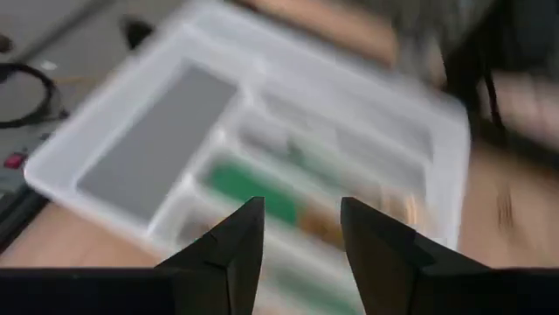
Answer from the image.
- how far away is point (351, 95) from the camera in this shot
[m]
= 0.372
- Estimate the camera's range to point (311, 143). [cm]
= 33.5
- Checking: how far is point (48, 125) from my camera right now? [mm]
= 1179
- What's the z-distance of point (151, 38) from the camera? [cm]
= 36.4
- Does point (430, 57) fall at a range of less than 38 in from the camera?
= yes
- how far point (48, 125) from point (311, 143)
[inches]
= 52.3
